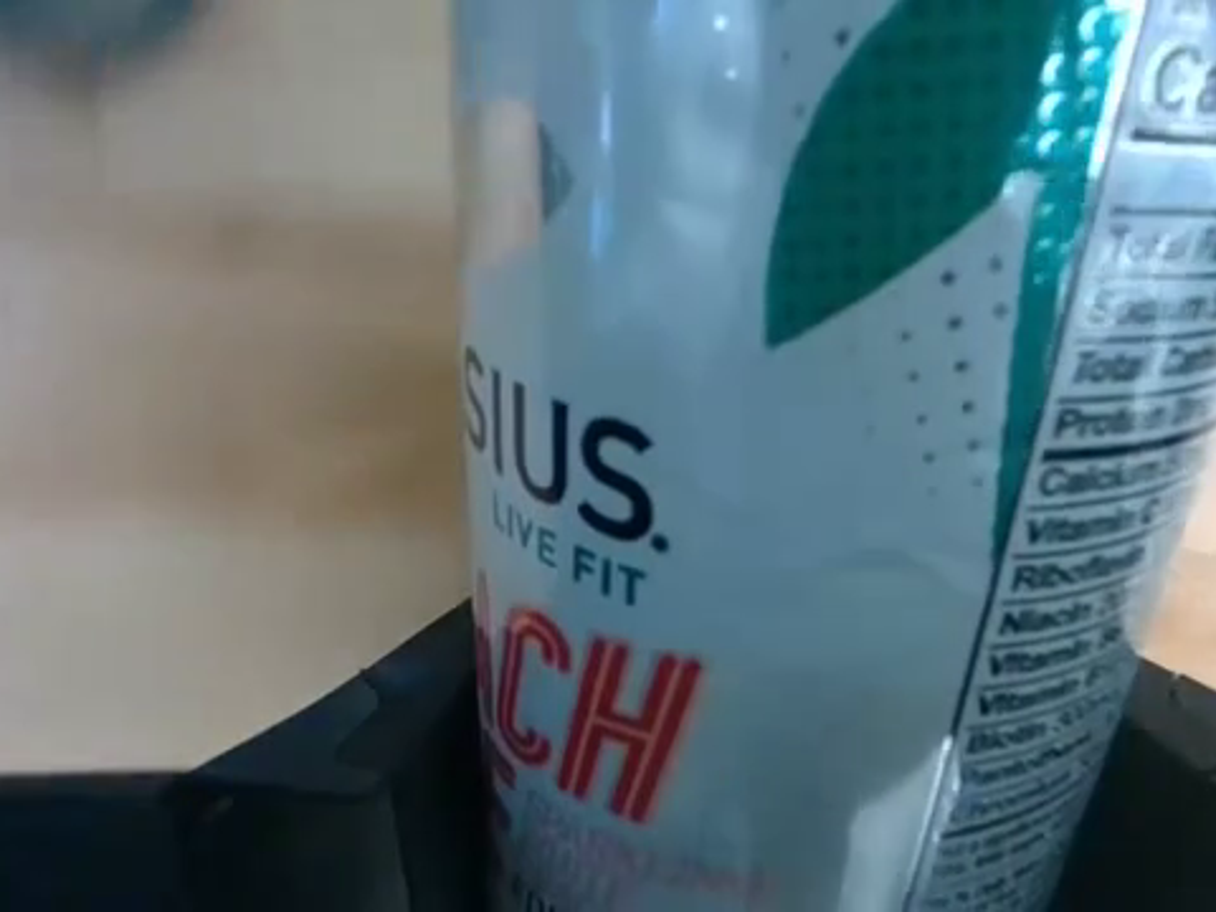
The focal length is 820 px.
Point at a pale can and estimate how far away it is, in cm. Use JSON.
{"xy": [811, 457], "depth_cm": 4.3}
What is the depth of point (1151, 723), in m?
0.067
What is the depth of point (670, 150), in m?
0.040
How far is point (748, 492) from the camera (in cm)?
4.4
